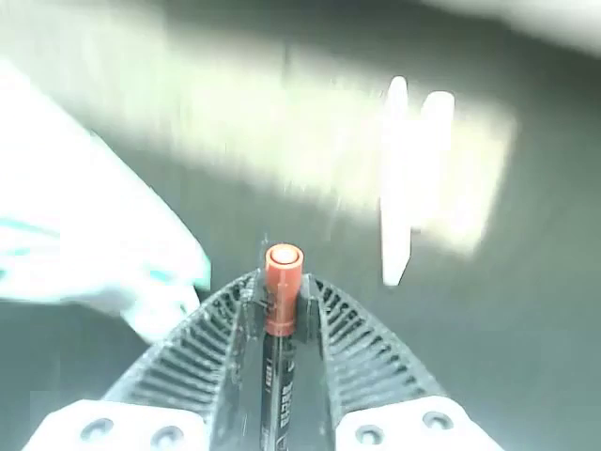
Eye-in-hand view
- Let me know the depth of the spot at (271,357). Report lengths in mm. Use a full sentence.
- The estimated depth of the spot at (271,357) from the camera is 141 millimetres.
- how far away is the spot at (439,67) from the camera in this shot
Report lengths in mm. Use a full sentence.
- Looking through the camera, the spot at (439,67) is about 373 millimetres away.
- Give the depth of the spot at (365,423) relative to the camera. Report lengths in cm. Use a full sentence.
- The range from the camera to the spot at (365,423) is 7.4 centimetres.
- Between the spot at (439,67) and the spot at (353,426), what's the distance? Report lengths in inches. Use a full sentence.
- The distance from the spot at (439,67) to the spot at (353,426) is 14.2 inches.
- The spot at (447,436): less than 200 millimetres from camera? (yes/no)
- yes
